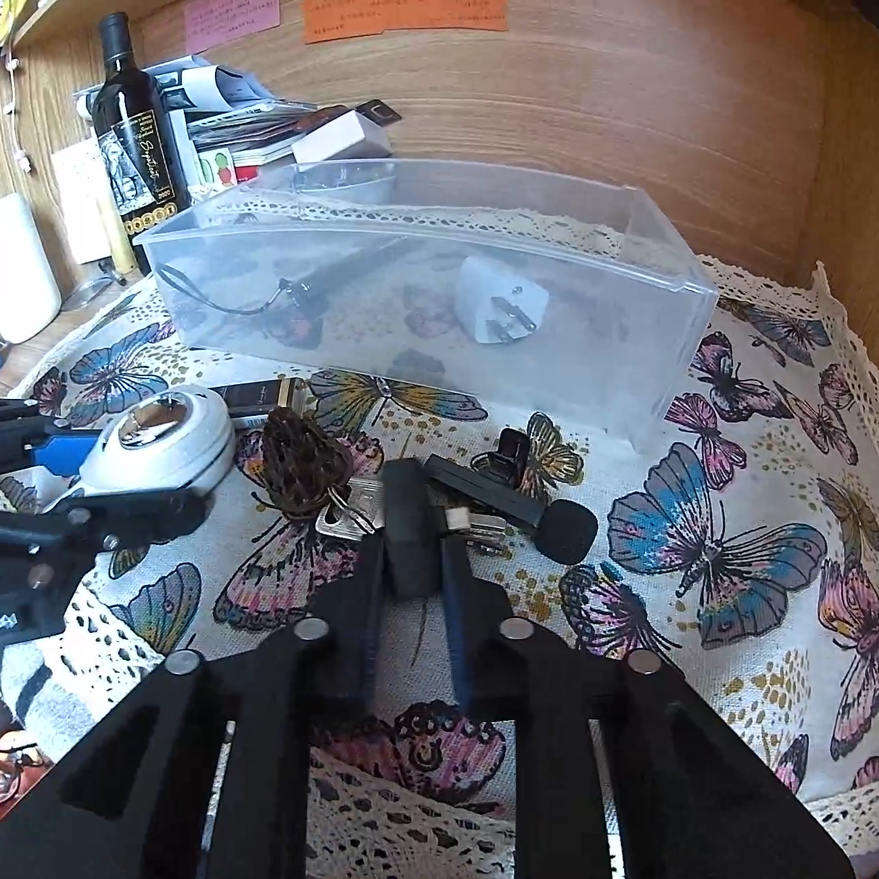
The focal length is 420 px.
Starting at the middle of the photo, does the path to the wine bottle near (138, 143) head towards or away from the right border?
away from
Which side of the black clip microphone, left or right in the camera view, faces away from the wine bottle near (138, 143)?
right
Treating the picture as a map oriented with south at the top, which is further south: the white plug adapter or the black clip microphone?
the white plug adapter
